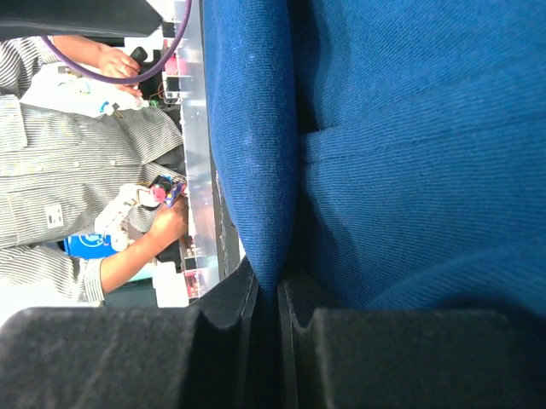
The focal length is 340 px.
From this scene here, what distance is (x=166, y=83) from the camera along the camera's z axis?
72.7cm

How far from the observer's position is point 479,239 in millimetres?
62

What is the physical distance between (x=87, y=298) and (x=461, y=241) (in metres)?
0.932

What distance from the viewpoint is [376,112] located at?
81 millimetres

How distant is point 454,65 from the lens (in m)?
0.065

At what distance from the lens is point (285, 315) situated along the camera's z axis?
3.22 inches

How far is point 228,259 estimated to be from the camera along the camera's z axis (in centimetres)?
35.1

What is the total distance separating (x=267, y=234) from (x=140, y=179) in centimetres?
90.4

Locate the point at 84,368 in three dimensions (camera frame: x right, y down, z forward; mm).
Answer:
(-17, 15, 31)

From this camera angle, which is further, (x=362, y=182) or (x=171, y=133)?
(x=171, y=133)

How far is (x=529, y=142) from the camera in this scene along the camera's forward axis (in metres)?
0.053

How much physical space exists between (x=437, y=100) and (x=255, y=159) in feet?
0.170

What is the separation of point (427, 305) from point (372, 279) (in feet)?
0.067

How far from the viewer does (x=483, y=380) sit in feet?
0.098

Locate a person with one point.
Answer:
[68, 187]

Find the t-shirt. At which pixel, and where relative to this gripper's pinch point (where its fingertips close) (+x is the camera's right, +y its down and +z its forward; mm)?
(256, 153), offset (-4, -35, -48)

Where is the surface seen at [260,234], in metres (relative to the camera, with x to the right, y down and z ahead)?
(-0.004, 0.008, 0.101)

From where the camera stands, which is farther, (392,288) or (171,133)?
(171,133)

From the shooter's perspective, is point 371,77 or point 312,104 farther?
point 312,104
